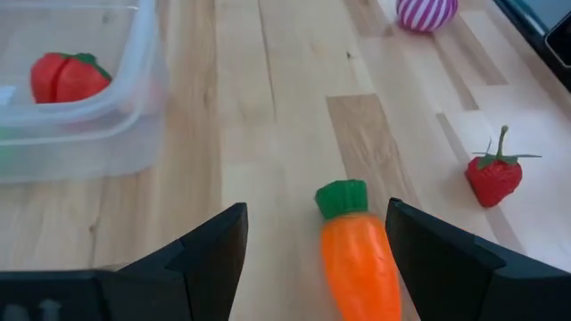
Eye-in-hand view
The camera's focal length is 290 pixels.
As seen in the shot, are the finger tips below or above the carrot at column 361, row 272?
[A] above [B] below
[A] above

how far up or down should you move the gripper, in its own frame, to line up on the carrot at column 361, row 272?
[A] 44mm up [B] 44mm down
[B] 44mm down

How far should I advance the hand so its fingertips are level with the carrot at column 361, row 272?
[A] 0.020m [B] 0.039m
[A] 0.020m

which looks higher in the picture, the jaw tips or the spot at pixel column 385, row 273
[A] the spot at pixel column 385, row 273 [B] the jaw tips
[B] the jaw tips

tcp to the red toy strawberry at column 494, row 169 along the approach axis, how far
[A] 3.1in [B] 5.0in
[A] 3.1in

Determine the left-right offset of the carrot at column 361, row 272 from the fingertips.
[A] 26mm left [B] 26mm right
[B] 26mm right

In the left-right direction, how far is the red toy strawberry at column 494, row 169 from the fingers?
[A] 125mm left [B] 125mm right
[B] 125mm right

